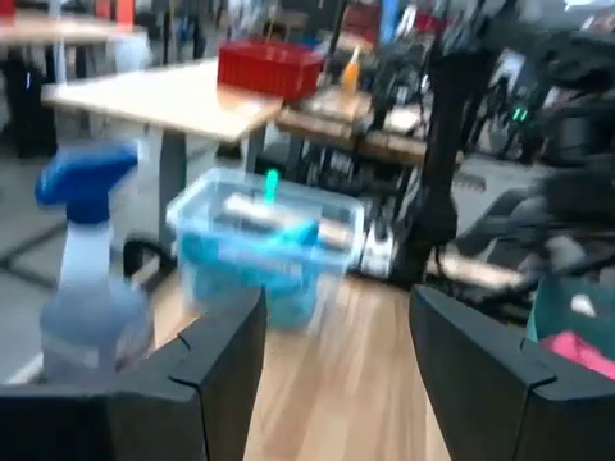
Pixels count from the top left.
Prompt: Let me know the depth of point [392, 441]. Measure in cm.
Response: I'd say 46 centimetres.

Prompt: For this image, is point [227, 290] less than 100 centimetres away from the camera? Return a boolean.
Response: True

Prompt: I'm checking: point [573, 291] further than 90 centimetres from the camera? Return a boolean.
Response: False

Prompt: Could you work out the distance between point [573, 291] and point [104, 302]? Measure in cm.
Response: About 63 centimetres.

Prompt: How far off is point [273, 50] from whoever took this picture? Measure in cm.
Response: Somewhere near 206 centimetres.

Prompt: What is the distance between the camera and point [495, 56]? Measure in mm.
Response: That's 615 millimetres.

